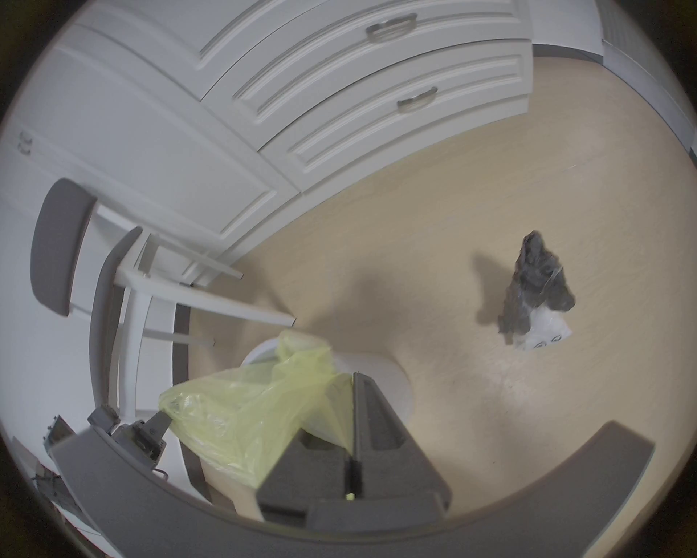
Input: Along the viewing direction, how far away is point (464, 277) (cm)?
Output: 33.8
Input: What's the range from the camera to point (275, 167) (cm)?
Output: 43.6
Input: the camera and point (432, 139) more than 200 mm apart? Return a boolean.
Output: true
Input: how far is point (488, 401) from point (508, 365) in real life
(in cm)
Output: 7.4
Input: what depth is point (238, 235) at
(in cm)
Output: 62.2
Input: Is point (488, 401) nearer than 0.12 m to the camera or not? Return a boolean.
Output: false
